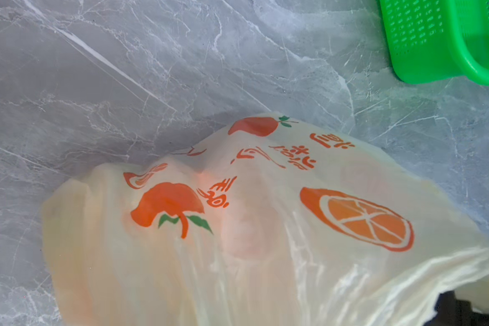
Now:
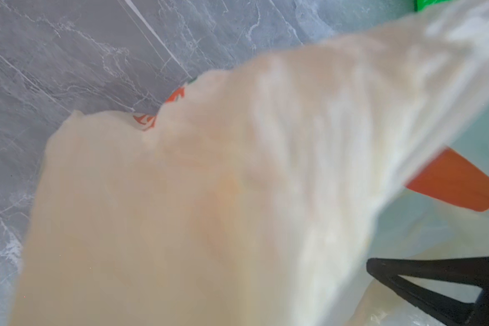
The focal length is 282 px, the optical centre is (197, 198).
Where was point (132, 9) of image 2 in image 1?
[101, 61]
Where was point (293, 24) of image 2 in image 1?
[254, 20]
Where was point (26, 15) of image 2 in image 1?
[9, 102]
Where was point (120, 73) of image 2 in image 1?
[108, 126]
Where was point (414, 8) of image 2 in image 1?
out of view
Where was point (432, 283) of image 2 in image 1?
moved
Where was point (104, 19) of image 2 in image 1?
[79, 80]
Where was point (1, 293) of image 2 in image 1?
out of view
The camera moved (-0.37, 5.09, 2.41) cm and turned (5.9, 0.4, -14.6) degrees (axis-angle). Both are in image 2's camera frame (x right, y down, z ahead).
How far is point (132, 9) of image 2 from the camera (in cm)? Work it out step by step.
In image 1: (101, 61)
Lens distortion: small, but non-square pixels can throw off triangulation
Estimated depth: about 27.2 cm
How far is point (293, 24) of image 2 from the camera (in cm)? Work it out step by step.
In image 1: (254, 20)
Lens distortion: small, but non-square pixels can throw off triangulation
Estimated depth: about 32.8 cm
